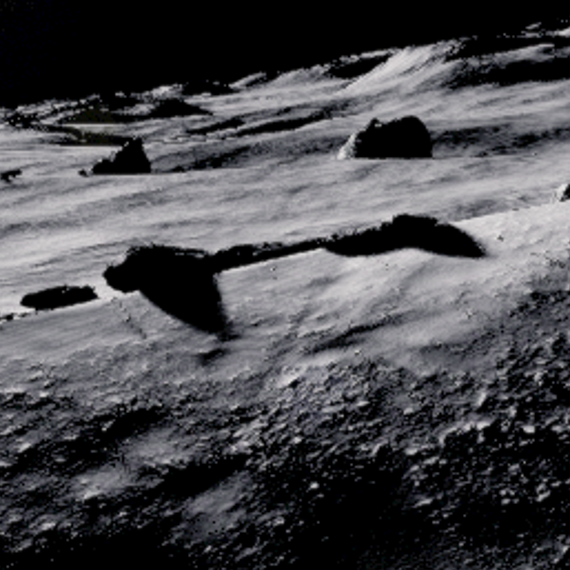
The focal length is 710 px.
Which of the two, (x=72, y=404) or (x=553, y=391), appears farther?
(x=72, y=404)

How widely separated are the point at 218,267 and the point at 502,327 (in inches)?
191

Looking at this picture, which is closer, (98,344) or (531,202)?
(98,344)

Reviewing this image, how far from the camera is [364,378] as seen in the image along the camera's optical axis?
20.0 feet

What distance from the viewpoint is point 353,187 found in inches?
3073

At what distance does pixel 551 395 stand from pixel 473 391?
527 millimetres

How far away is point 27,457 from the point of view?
5.53 m

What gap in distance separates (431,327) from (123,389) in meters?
2.89

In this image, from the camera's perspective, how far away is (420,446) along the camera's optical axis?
5203mm

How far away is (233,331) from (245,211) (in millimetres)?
62622

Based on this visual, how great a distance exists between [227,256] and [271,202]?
210ft

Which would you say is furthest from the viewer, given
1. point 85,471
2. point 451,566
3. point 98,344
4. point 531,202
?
point 531,202

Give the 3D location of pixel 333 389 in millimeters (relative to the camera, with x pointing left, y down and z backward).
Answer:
(-373, 853, -6036)

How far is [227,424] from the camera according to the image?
19.3ft

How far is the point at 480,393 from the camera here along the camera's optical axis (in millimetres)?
5676

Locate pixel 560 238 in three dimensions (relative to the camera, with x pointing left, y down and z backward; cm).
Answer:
(-291, -52, -812)

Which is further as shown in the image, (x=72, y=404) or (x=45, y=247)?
(x=45, y=247)

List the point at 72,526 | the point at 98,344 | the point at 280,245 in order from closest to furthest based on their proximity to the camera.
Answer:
the point at 72,526
the point at 98,344
the point at 280,245

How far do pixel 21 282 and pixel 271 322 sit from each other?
139ft

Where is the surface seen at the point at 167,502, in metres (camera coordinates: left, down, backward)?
(0.84, 1.51, -4.98)

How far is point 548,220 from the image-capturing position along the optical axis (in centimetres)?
882

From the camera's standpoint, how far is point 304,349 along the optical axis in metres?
7.01

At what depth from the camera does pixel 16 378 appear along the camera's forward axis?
685 centimetres
